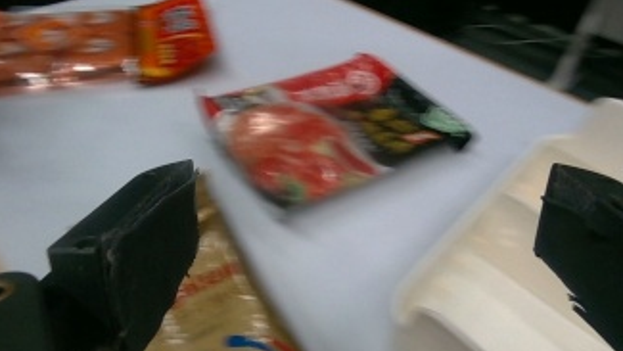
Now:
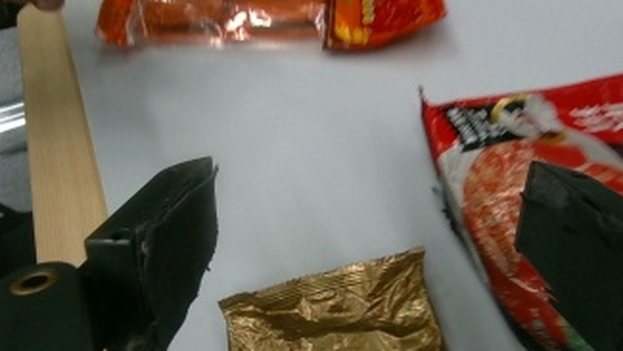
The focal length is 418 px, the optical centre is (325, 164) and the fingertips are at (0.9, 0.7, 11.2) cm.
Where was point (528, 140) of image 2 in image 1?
[264, 107]
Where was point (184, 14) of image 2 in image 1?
[15, 70]
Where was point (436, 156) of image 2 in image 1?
[209, 122]
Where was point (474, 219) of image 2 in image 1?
[235, 149]
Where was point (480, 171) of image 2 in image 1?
[236, 125]
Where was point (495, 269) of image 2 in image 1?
[251, 168]
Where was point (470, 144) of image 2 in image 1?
[230, 113]
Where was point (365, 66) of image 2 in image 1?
[167, 90]
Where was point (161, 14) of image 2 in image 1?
out of view
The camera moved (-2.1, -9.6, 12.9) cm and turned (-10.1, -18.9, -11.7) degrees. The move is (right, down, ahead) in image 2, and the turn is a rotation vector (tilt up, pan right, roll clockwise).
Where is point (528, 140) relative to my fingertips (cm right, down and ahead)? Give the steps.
Match in image 1: (264, 107)
Lens distortion: small
Without the rotation = (264, 107) rotated by (10.1, 18.9, 11.7) degrees = (425, 31)
Shift in y = 31 - 140 = -109 px
Pixels from centre = 31 - 164 = -133 px
Depth = (focal length · move down - pixels from centre · move ahead) / shift = (418 · (-9.6) - (-133) · 12.9) / (-109) = (-4012.8 - (-1715.7)) / (-109) = -2297.1 / (-109) = 21.1 cm
Right of the camera = (x - centre x) · depth / focal length = (528 - 325) · 21.1 / 418 = 10.2 cm
Down from the camera = (y - centre y) · depth / focal length = (140 - 164) · 21.1 / 418 = -1.2 cm
Offset = (right, down, depth) - fingertips = (10.2, -1.2, 21.1) - (0.9, 0.7, 11.2) = (9.3, -1.9, 9.9) cm
Between the fingers? no
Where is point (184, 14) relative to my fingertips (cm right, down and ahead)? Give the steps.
Match in image 1: (15, 70)
Lens distortion: small
Without the rotation = (15, 70) rotated by (10.1, 18.9, 11.7) degrees = (208, -33)
Shift in y = -33 - 14 = -47 px
Pixels from centre = -33 - 164 = -197 px
Depth = (focal length · move down - pixels from centre · move ahead) / shift = (418 · (-9.6) - (-197) · 12.9) / (-47) = (-4012.8 - (-2541.3)) / (-47) = -1471.5 / (-47) = 31.3 cm
Right of the camera = (x - centre x) · depth / focal length = (184 - 325) · 31.3 / 418 = -10.6 cm
Down from the camera = (y - centre y) · depth / focal length = (14 - 164) · 31.3 / 418 = -11.2 cm
Offset = (right, down, depth) - fingertips = (-10.6, -11.2, 31.3) - (0.9, 0.7, 11.2) = (-11.5, -11.9, 20.1) cm
Between the fingers? no
